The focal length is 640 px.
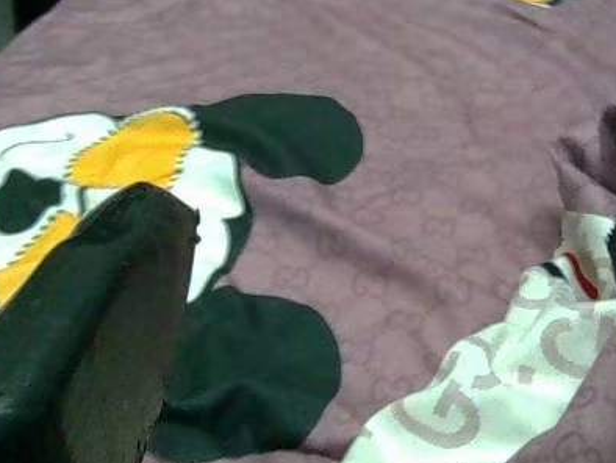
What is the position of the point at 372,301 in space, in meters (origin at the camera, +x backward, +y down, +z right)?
(-0.267, 0.029, 0.027)

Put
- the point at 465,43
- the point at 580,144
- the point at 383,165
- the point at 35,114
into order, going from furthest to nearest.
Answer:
the point at 465,43 > the point at 35,114 > the point at 383,165 > the point at 580,144

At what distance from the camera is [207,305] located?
0.888 feet

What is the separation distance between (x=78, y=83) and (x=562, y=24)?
35.4 cm

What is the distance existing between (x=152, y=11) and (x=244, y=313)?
325 mm

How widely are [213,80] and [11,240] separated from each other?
0.171 meters

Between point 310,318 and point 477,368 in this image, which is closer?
point 477,368

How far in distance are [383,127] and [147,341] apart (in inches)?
12.14

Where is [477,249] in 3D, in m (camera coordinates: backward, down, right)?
(-0.292, 0.008, 0.079)

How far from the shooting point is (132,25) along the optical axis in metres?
0.481

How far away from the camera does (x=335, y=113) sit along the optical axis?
0.384 m

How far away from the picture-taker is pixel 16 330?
6.4 centimetres

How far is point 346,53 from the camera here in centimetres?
44.3

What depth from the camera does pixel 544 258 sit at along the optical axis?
0.291 m

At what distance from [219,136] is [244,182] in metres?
0.048

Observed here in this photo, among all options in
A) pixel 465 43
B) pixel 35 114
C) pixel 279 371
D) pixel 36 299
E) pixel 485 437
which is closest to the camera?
pixel 36 299

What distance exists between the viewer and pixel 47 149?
36.1 cm

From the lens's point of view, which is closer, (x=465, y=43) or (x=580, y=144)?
(x=580, y=144)

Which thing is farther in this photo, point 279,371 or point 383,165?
point 383,165

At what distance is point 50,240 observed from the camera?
11.92 inches

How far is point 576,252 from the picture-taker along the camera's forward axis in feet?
0.894

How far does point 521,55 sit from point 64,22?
1.120 ft

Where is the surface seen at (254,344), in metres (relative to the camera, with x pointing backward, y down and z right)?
(-0.252, 0.043, -0.020)
